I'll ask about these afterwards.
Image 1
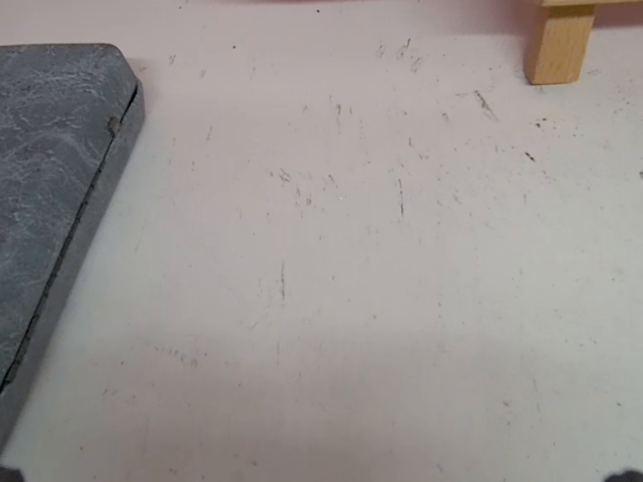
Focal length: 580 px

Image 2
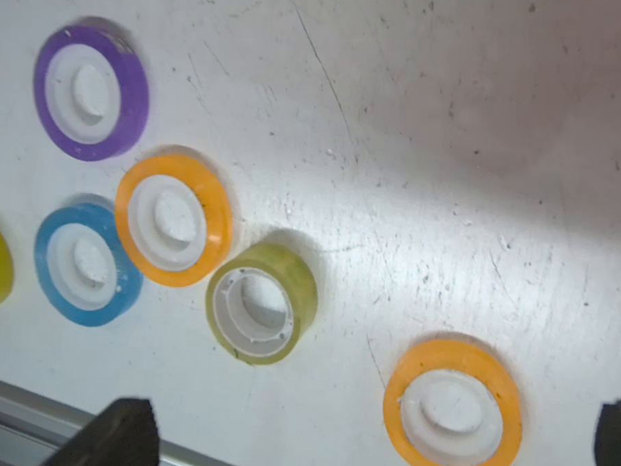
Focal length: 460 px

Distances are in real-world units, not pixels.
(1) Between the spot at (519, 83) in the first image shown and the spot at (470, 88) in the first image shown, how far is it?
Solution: About 0.8 inches
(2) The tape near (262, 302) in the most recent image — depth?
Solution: About 8.7 inches
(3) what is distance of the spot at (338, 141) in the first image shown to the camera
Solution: About 8.9 inches
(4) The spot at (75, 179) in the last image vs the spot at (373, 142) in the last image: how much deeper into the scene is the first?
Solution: About 2.5 inches
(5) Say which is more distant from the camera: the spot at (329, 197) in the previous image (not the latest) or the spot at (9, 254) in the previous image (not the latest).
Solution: The spot at (329, 197) in the previous image (not the latest)
